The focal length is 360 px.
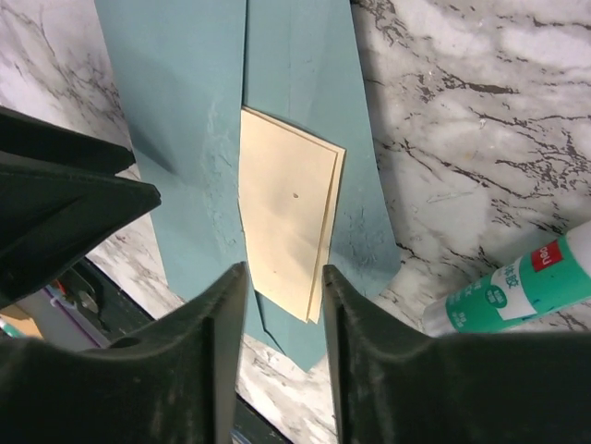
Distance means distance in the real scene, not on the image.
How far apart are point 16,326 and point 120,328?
41.4 cm

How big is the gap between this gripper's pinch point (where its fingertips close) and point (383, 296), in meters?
0.052

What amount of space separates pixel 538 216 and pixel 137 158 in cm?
21.1

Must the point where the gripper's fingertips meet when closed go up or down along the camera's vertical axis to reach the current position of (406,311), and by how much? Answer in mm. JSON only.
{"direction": "down", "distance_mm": 20}

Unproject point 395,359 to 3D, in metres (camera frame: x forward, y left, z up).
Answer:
(0.043, -0.012, -0.016)

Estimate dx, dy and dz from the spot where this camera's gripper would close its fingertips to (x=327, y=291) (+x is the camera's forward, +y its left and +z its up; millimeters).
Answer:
(-27, -16, -3)

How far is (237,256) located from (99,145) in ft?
0.337

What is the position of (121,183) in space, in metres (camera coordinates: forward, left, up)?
(0.174, 0.085, 0.020)

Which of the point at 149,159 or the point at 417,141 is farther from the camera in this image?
the point at 149,159

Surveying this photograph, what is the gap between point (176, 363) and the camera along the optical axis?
6.5cm

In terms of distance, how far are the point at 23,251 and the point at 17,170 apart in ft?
0.128

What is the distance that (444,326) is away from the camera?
0.446 feet

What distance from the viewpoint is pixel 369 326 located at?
0.082 metres

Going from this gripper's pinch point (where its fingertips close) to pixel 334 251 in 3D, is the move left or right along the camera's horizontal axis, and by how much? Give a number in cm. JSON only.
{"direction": "right", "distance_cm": 2.3}

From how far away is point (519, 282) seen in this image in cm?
11.4

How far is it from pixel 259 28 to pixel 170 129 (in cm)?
8.0

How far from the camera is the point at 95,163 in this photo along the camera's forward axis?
8.32 inches

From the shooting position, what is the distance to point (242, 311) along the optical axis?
5.40 inches

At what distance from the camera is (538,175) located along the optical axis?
111 mm

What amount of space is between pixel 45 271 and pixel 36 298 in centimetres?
47.2

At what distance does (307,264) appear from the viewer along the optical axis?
0.183 meters

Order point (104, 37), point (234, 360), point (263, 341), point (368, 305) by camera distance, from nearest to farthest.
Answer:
point (368, 305) < point (234, 360) < point (104, 37) < point (263, 341)

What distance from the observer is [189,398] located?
2.83 inches

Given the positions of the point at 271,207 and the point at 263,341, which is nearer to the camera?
the point at 271,207

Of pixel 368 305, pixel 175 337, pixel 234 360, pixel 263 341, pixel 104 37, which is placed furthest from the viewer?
pixel 263 341

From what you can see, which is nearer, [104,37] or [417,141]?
[417,141]

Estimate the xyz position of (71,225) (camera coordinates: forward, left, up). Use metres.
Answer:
(0.167, 0.105, 0.000)
